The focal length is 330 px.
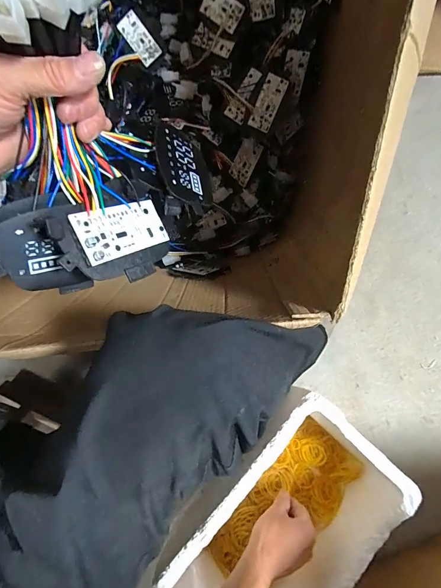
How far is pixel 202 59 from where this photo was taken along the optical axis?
54.7cm

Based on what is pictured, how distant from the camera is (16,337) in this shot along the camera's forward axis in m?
0.363

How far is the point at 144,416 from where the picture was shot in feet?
0.599

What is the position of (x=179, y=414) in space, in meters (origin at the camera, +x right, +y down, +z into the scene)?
(-0.022, 0.066, 0.183)

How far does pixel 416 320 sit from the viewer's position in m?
0.705

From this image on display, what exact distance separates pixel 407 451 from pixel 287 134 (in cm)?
65.3

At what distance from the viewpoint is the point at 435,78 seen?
0.791 meters

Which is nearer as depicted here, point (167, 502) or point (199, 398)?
point (199, 398)

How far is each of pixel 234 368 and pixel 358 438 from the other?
37.1 cm

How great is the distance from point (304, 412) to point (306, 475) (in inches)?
9.08

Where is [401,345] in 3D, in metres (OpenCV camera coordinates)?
(0.383, 0.108, 0.695)

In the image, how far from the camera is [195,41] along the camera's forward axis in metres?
0.540

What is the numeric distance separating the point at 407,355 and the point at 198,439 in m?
0.647

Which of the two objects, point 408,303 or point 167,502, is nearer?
point 167,502

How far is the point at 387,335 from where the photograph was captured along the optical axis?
2.303ft

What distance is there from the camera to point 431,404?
66.9 centimetres

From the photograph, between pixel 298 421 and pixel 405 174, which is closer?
pixel 298 421

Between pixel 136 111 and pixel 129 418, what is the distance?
1.889ft

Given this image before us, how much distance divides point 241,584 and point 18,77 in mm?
533

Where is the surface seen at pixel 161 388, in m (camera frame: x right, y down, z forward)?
(-0.033, 0.053, 0.184)

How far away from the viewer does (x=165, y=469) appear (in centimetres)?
19.0

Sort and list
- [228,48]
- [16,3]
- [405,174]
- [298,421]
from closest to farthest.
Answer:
[16,3] → [298,421] → [228,48] → [405,174]

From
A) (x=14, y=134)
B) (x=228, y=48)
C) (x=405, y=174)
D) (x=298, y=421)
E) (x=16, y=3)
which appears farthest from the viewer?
(x=405, y=174)
